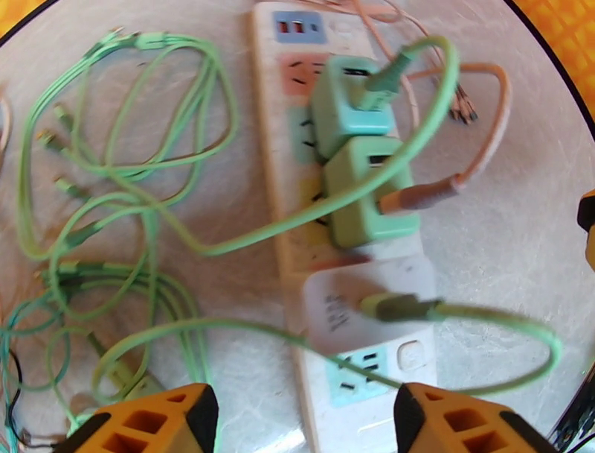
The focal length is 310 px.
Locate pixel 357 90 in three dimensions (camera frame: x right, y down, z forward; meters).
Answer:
(0.023, -0.059, 0.114)

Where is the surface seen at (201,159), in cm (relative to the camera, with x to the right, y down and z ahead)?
(-5.9, -4.7, 17.8)

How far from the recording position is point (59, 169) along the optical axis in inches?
6.31

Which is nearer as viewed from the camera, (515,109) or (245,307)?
(245,307)

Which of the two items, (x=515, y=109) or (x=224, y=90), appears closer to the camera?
(x=224, y=90)

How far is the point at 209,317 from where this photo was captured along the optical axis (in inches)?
6.60

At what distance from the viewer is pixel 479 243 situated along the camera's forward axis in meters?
0.206

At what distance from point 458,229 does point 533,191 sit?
4.56 inches

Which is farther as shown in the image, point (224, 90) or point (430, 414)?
point (224, 90)

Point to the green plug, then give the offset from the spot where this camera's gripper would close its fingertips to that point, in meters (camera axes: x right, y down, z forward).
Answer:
[348, 222], offset (0.017, -0.055, 0.036)

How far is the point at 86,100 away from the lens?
6.64 inches

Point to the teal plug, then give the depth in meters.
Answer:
(345, 104), 0.118 meters

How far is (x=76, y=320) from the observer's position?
15.1 cm

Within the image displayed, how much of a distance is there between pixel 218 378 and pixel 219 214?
9.6 centimetres

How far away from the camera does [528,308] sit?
0.209 m

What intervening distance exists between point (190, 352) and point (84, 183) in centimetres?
12.7

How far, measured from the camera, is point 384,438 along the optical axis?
145 millimetres

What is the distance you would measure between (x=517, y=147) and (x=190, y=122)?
0.920 feet

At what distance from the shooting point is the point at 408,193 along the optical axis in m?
0.094
